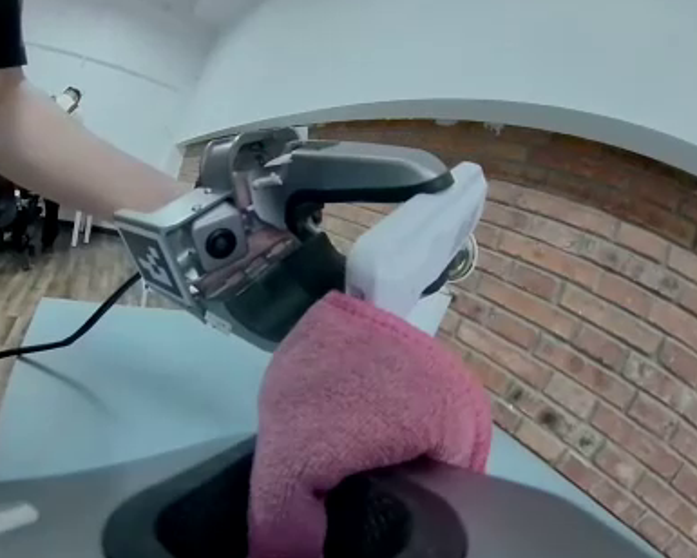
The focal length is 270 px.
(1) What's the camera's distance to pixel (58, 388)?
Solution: ~17.8 cm
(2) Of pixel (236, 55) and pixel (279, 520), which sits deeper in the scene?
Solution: pixel (236, 55)
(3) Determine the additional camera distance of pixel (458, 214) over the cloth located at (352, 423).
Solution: ~4.3 cm
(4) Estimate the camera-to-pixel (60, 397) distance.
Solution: ~17.1 cm
